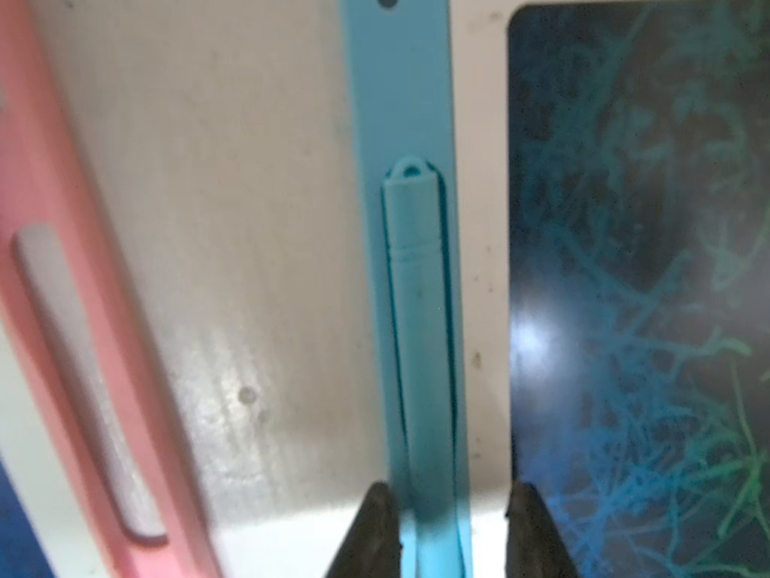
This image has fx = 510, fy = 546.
Q: What's the distance from the claw tips to the blue stylus at [417, 323]? Use cm. A rough figure will do. Don't use digits.
A: Four centimetres
